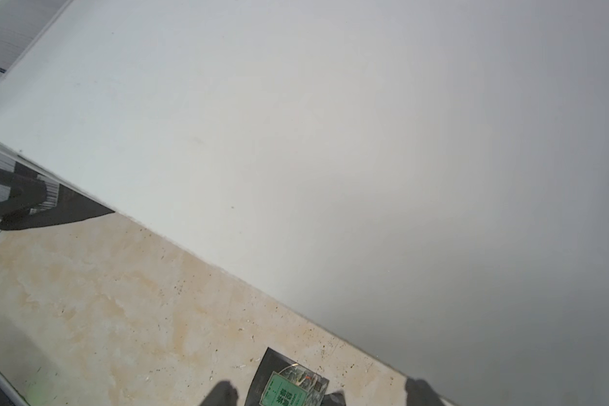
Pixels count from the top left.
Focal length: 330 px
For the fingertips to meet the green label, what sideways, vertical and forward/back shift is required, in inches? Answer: 2.0 inches to the left, then 11.3 inches down, then 7.5 inches forward
